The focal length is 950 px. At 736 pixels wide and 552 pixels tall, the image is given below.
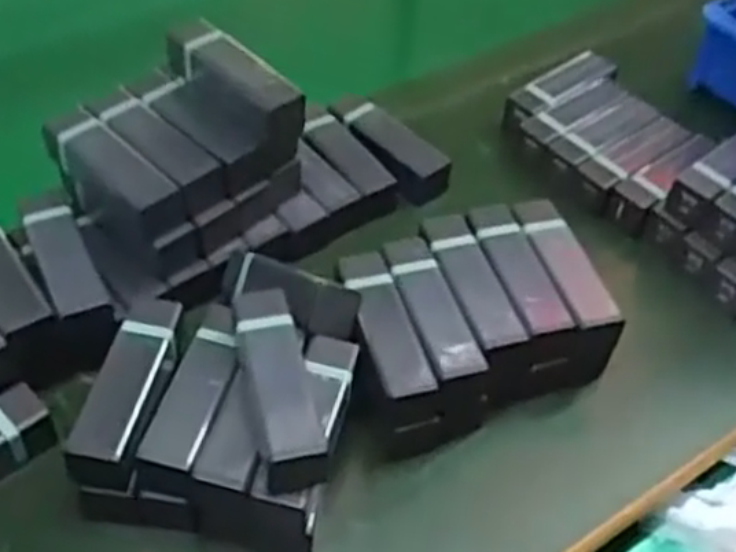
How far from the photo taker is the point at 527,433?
1.620ft

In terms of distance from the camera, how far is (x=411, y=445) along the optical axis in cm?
46.3

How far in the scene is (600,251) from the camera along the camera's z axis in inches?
22.66

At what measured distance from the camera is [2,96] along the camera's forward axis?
0.88 metres

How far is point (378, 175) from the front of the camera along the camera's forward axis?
56.5 centimetres

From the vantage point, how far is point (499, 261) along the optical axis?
0.49 m

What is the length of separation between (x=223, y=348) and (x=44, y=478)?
0.11 meters

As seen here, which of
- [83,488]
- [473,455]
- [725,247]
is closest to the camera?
[83,488]

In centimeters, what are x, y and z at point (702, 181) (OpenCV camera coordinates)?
(19.2, -5.4, 54.7)

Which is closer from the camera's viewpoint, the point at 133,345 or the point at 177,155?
the point at 133,345

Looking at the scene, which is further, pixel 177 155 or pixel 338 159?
pixel 338 159

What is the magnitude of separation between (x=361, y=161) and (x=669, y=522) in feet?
0.86

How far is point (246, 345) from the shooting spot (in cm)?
41.4

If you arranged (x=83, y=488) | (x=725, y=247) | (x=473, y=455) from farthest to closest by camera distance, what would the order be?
(x=725, y=247) → (x=473, y=455) → (x=83, y=488)

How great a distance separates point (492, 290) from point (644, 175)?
0.17 meters

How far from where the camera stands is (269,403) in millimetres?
396

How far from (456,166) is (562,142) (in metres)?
0.07

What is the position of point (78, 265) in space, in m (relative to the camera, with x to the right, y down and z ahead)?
(-0.143, -0.005, 0.470)

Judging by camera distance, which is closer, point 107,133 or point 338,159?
point 107,133

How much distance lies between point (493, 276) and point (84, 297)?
202mm

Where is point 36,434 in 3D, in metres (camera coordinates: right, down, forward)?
(-0.154, 0.073, 0.441)

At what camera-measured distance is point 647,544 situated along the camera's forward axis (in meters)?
0.49

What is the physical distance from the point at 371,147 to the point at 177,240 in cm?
14.2
